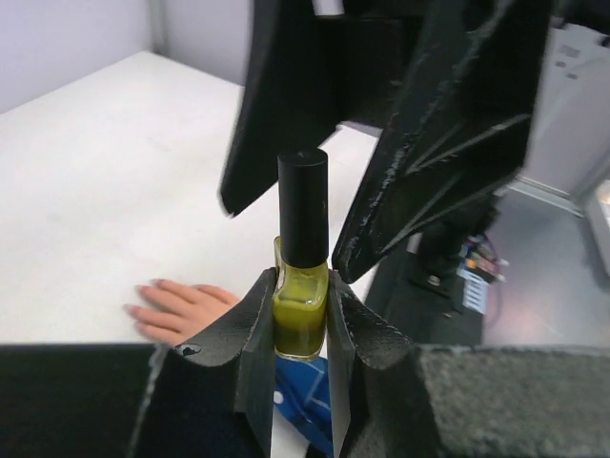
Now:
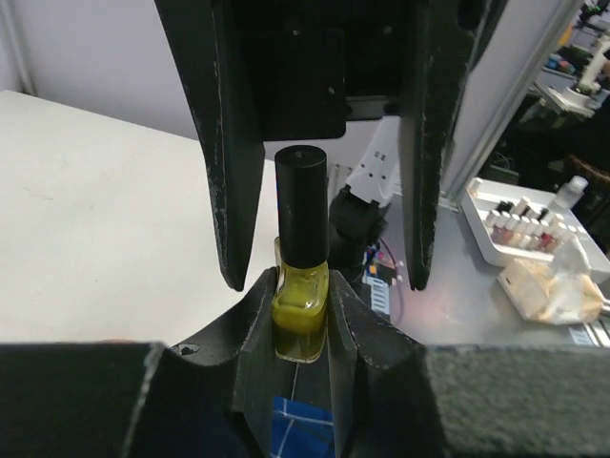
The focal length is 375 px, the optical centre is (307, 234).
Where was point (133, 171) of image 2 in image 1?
hidden
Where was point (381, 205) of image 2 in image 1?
[497, 193]
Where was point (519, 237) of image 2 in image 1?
out of view
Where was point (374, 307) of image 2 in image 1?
[467, 304]
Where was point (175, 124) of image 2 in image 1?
hidden
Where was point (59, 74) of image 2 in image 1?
[189, 38]
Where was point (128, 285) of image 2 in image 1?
[226, 238]
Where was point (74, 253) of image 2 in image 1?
[184, 201]
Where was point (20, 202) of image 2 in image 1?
[145, 150]
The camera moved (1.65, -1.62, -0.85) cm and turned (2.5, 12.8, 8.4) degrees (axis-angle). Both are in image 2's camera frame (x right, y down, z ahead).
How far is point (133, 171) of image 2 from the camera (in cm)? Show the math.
Same point in image 1: hidden, so can't triangulate
Estimated depth ≈ 70.2 cm
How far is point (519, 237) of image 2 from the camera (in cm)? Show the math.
Same point in image 1: out of view, so can't triangulate
Estimated depth ≈ 76.8 cm
